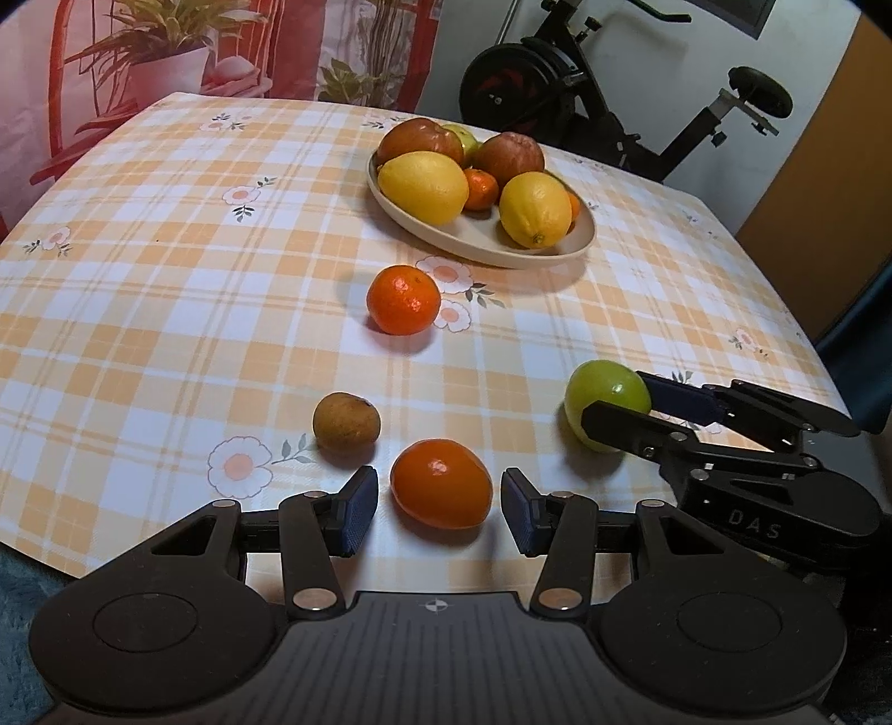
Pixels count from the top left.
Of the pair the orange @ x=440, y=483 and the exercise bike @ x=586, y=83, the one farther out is the exercise bike.
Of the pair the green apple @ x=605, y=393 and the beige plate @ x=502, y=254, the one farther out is the beige plate.
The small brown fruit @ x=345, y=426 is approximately 29 millimeters in width.
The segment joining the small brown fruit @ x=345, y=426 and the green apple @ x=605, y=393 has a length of 120 millimeters.
